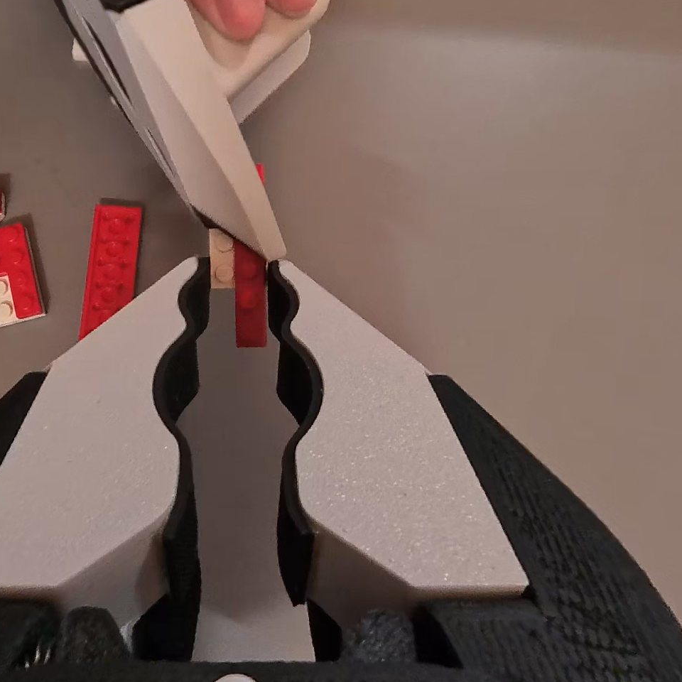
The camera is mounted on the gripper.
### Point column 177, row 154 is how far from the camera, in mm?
128 mm

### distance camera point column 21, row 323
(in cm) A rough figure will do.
18 cm

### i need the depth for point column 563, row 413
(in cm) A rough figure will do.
21 cm

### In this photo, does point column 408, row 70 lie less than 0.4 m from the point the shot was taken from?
yes

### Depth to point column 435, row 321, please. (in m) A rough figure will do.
0.21 m

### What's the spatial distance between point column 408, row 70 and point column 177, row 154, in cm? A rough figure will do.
13 cm

